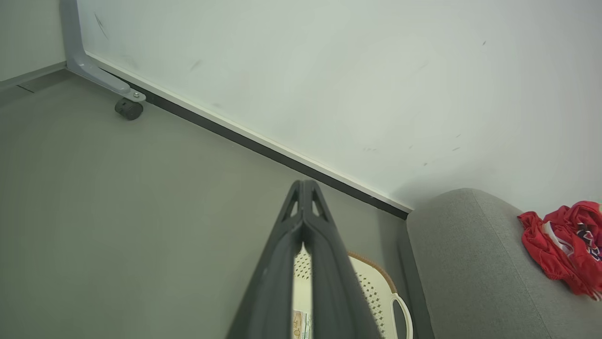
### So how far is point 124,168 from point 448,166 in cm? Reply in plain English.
It's about 91.0 centimetres.

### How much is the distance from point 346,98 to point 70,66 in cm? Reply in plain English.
Close to 70.1 centimetres.

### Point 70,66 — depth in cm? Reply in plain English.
Approximately 51.6 centimetres.

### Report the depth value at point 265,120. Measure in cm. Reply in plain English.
Roughly 67.6 centimetres from the viewpoint.

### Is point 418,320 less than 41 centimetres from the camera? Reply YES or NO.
NO

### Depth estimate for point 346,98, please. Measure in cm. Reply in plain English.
Its depth is about 61.2 centimetres.

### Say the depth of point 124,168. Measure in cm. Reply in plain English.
Somewhere near 51.2 centimetres.

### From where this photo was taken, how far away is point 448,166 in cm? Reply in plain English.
71.8 centimetres, roughly.

